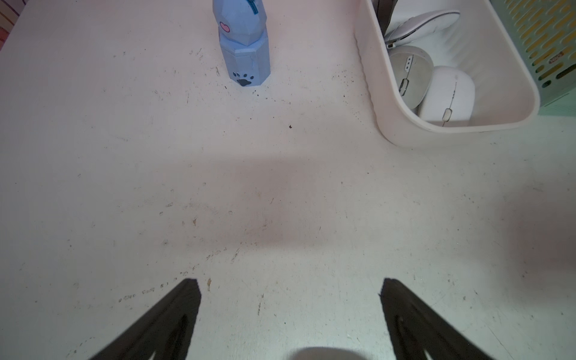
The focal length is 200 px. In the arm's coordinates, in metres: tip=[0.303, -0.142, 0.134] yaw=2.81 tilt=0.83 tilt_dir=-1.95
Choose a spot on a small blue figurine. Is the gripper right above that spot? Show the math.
Small blue figurine: pixel (241, 15)
Going straight down, the gripper lands at: (282, 273)
Offset right in the image ≈ -0.047 m
Offset up in the image ≈ 0.230 m
Image right, in the arm's axes = (cos(yaw), sin(yaw)) = (cos(2.81), sin(2.81)) = (-0.946, 0.326)
Image up, in the arm's axes = (-sin(yaw), cos(yaw)) = (-0.326, -0.946)
Move = offset right * image right + offset up * image up = -0.047 * (-0.946, 0.326) + 0.230 * (-0.326, -0.946) = (-0.031, -0.233) m
New position = tip + move = (0.303, -0.142) + (-0.031, -0.233) = (0.272, -0.375) m
Distance to move = sqrt((-0.031)^2 + (-0.233)^2) = 0.235 m
Lined up (within 0.02 m)? 0.235 >= 0.02, so no
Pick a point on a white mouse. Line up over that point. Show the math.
White mouse: pixel (447, 105)
Going straight down, the gripper lands at: (282, 273)
Offset right in the image ≈ 0.202 m
Offset up in the image ≈ 0.179 m
Image right, in the arm's axes = (cos(yaw), sin(yaw)) = (cos(2.81), sin(2.81)) = (-0.946, 0.326)
Image up, in the arm's axes = (-sin(yaw), cos(yaw)) = (-0.326, -0.946)
Move = offset right * image right + offset up * image up = 0.202 * (-0.946, 0.326) + 0.179 * (-0.326, -0.946) = (-0.249, -0.103) m
New position = tip + move = (0.303, -0.142) + (-0.249, -0.103) = (0.054, -0.245) m
Distance to move = sqrt((-0.249)^2 + (-0.103)^2) = 0.269 m
Lined up to begin with (within 0.02 m)? 0.269 >= 0.02, so no
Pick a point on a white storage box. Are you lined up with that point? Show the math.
White storage box: pixel (472, 46)
Going straight down, the gripper lands at: (282, 273)
Offset right in the image ≈ 0.257 m
Offset up in the image ≈ 0.267 m
Image right, in the arm's axes = (cos(yaw), sin(yaw)) = (cos(2.81), sin(2.81)) = (-0.946, 0.326)
Image up, in the arm's axes = (-sin(yaw), cos(yaw)) = (-0.326, -0.946)
Move = offset right * image right + offset up * image up = 0.257 * (-0.946, 0.326) + 0.267 * (-0.326, -0.946) = (-0.330, -0.169) m
New position = tip + move = (0.303, -0.142) + (-0.330, -0.169) = (-0.027, -0.311) m
Distance to move = sqrt((-0.330)^2 + (-0.169)^2) = 0.371 m
Lined up (within 0.02 m)? 0.371 >= 0.02, so no
